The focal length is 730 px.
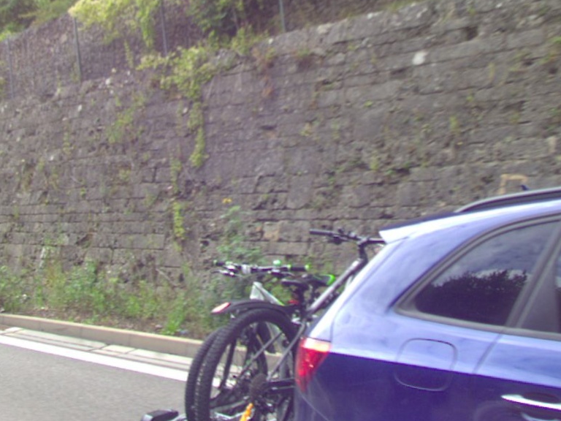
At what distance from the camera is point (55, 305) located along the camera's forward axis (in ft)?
36.6

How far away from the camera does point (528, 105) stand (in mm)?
7327

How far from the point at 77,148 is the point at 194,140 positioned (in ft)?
9.61

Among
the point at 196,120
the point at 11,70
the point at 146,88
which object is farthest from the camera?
the point at 11,70

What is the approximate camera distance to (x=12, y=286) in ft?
36.9

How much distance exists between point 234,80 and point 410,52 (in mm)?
2769

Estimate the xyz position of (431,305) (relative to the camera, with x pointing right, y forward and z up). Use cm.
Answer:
(77, 381, -48)

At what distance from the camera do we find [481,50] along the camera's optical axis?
7814 millimetres

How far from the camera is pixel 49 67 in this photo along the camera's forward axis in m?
14.6

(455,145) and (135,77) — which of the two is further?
(135,77)

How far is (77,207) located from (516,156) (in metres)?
7.26

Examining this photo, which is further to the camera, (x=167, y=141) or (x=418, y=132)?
(x=167, y=141)

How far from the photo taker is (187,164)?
33.9ft

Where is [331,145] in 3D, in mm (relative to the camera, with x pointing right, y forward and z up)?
(589, 8747, 752)

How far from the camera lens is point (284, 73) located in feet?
31.4

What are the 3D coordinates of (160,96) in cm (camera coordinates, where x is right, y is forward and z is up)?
(-187, 1112, 170)

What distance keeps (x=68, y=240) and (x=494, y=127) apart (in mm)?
7110

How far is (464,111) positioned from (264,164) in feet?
8.79

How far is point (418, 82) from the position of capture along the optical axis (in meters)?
8.21

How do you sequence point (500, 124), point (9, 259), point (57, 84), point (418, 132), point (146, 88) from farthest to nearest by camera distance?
point (57, 84) > point (9, 259) > point (146, 88) > point (418, 132) > point (500, 124)

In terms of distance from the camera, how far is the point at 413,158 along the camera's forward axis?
8.01m

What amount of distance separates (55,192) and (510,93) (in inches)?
308

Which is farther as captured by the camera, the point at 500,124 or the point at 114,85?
the point at 114,85
